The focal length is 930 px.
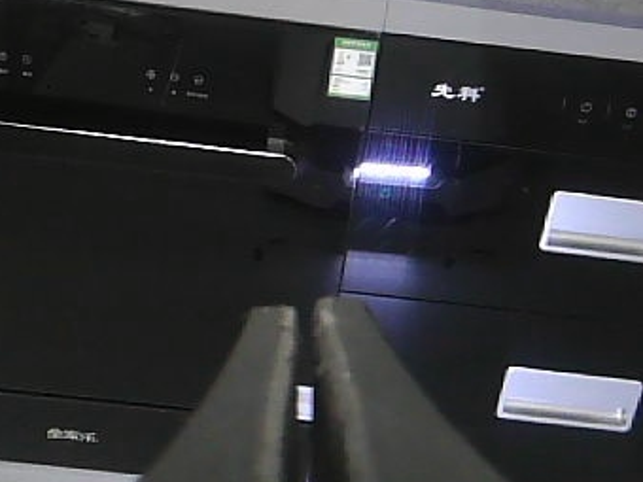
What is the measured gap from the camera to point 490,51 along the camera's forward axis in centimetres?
94.1

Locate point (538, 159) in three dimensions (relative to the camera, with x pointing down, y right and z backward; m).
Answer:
(-0.087, 0.231, -1.005)

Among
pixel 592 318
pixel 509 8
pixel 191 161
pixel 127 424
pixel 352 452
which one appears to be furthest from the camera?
pixel 127 424

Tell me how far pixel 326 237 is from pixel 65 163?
294mm

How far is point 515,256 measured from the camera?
1067 mm

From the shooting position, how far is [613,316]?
109.4cm

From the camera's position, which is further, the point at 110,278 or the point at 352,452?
the point at 110,278

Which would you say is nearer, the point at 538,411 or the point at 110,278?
the point at 110,278

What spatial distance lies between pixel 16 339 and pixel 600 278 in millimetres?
668

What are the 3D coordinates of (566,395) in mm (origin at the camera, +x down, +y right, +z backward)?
(184, 293, -1169)

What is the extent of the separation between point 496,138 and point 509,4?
0.15m

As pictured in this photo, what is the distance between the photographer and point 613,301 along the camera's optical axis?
1.08m

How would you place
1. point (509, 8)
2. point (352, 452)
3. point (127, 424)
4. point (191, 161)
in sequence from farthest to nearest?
point (127, 424)
point (191, 161)
point (509, 8)
point (352, 452)

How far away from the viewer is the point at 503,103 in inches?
38.24

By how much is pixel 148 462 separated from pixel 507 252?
52.1 centimetres

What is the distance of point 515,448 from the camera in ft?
3.98

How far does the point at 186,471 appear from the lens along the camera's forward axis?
0.08 m

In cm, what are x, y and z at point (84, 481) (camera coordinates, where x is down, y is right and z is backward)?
(30.2, -30.2, -123.3)

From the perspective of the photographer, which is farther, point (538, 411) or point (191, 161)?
point (538, 411)

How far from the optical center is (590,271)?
3.449 feet

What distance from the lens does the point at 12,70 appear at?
0.94 metres

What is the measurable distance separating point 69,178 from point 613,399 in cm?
69.3

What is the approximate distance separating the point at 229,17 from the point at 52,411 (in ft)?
1.79
